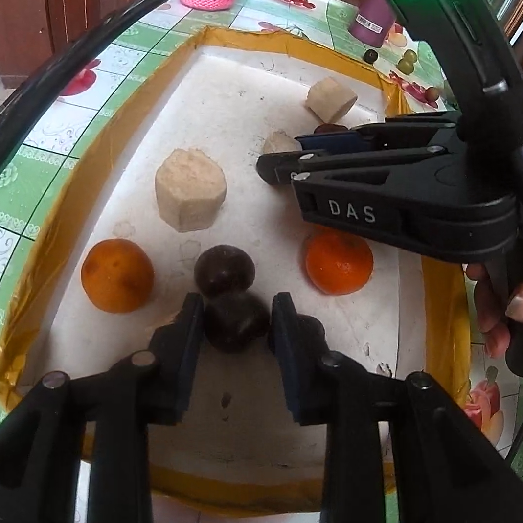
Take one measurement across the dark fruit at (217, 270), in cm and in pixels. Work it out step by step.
Real size ≈ 2.7 cm
Edges: (194, 276), (253, 262)
Size in pixels = √((253 - 194)² + (276 - 262)²) = 61 px
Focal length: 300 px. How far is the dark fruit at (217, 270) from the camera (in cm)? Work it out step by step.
Depth = focal length · real size / size in pixels = 300 · 2.7 / 61 = 13.3 cm
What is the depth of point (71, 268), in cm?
12.6
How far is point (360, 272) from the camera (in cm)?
13.7
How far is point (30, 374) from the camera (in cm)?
9.0
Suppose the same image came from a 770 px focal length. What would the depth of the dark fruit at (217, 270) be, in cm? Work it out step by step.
Depth = focal length · real size / size in pixels = 770 · 2.7 / 61 = 34.1 cm
